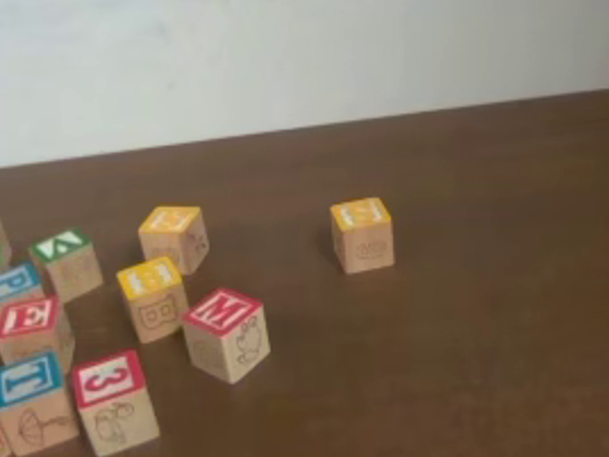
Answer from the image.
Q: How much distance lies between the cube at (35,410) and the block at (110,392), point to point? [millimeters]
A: Somewhere around 36 millimeters.
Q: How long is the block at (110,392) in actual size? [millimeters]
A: Probably 41 millimeters.
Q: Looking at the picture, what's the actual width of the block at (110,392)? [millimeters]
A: Just about 29 millimeters.
